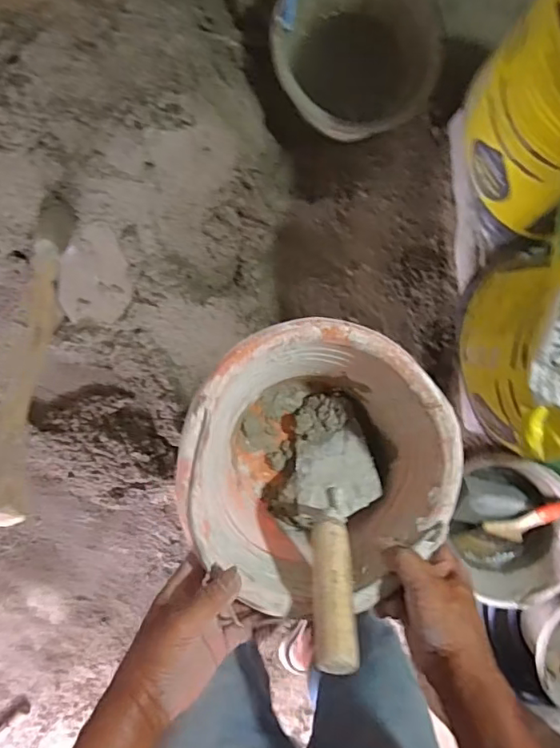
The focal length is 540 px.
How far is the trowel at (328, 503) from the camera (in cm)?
51.3
